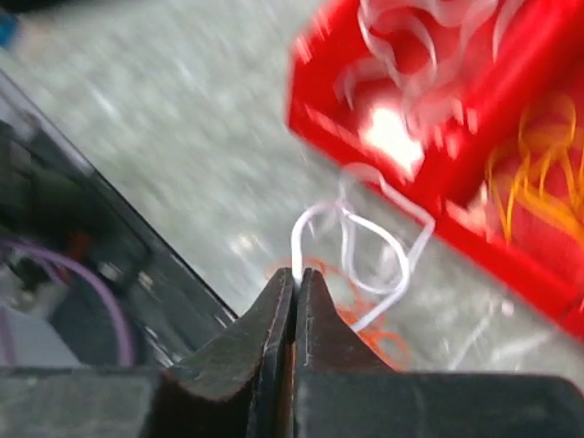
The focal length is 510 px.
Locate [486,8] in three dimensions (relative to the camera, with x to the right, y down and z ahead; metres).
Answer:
(0.131, -0.143, 0.332)

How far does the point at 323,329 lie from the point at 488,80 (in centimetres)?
23.3

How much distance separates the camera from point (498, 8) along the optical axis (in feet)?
1.076

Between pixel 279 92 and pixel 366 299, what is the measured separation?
185 mm

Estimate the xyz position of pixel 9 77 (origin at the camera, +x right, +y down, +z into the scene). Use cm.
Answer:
(-30.3, -15.2, 55.1)

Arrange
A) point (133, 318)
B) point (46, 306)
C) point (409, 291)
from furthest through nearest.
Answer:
point (46, 306) > point (133, 318) > point (409, 291)

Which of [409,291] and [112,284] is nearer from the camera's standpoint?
[409,291]

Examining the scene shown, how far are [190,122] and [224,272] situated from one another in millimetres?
139

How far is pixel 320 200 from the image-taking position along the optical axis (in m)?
0.389

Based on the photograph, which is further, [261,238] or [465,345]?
[261,238]

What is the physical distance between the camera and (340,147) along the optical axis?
0.348m

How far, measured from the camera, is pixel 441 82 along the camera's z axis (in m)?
0.365

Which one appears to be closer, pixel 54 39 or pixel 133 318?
pixel 133 318

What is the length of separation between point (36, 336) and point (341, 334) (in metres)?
0.445

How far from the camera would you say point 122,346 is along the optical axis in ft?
1.371

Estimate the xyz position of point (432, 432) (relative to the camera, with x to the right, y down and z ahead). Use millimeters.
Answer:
(9, 13, 31)

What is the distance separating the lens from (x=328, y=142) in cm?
35.3

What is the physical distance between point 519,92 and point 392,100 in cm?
10.7

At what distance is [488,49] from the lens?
34.9 cm

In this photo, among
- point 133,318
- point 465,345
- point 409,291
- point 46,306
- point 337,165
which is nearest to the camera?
point 465,345

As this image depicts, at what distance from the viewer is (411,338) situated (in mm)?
343

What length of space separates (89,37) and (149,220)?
0.216 metres

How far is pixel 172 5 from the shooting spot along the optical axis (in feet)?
1.594
